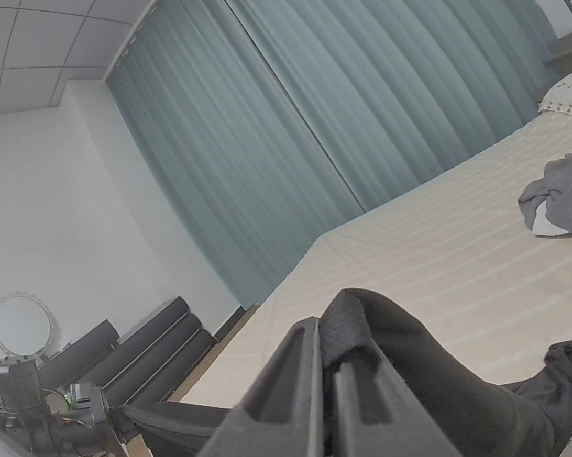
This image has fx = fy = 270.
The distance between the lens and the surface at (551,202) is 0.4 m.
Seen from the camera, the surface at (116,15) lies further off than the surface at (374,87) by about 0.3 m.
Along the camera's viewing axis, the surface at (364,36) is 1.4 m out.
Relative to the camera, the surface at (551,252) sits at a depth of 0.4 m.
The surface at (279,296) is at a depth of 1.3 m.
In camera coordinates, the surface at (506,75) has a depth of 1.1 m.
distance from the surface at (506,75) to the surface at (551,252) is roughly 1.4 m
